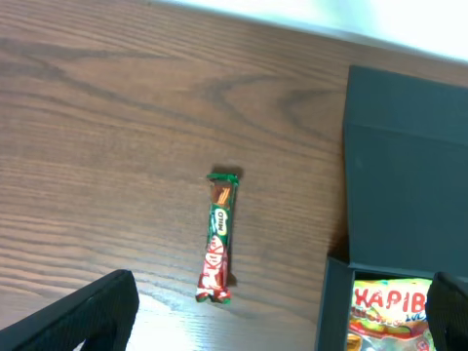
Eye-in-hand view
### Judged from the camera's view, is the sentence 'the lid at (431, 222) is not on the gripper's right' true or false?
false

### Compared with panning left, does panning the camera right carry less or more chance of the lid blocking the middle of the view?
more

